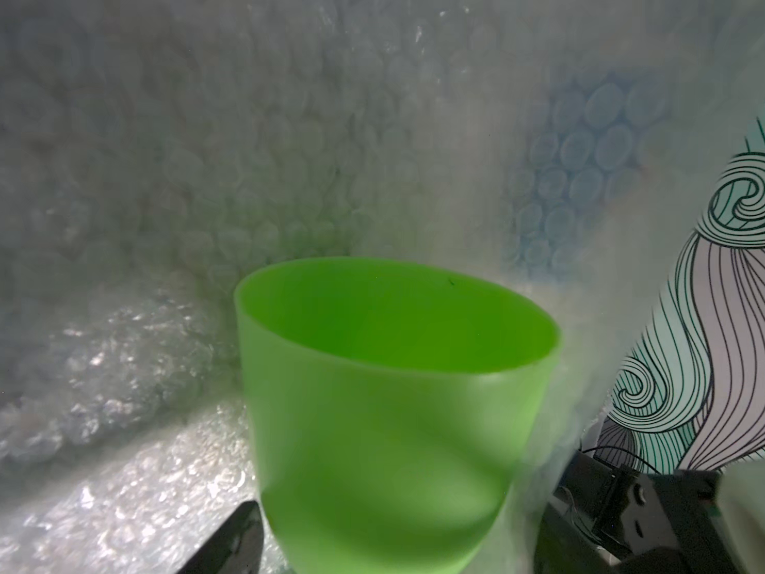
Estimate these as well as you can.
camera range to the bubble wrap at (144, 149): 3 in
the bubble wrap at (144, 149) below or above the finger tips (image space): above
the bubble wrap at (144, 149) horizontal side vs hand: left
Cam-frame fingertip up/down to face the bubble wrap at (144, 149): up
